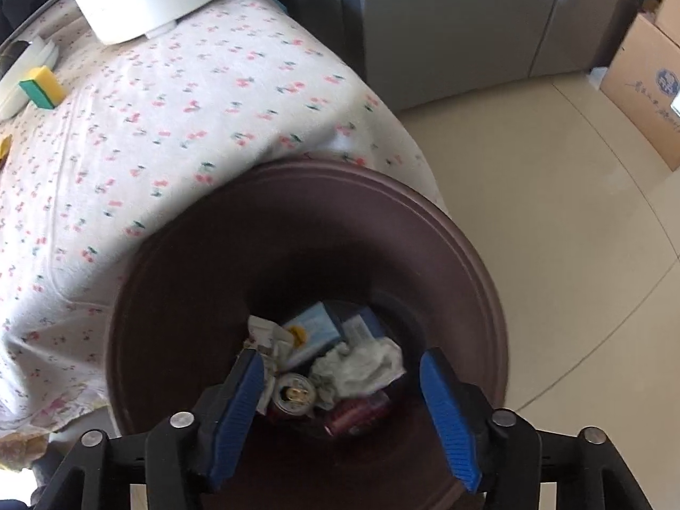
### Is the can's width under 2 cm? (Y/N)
N.

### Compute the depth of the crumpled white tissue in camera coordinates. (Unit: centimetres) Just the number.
37.3

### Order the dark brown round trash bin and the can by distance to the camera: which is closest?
dark brown round trash bin

